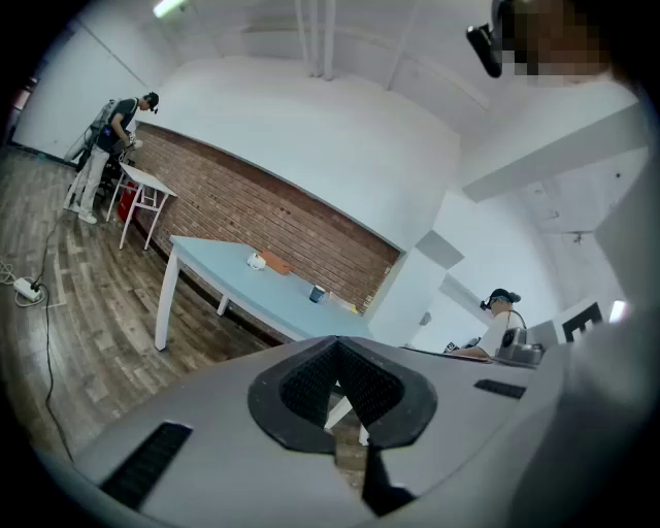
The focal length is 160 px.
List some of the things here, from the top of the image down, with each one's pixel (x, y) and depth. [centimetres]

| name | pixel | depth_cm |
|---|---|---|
| white cup | [255, 261] | 85.7 |
| dark blue cup | [317, 293] | 91.7 |
| white folding table | [283, 302] | 69.2 |

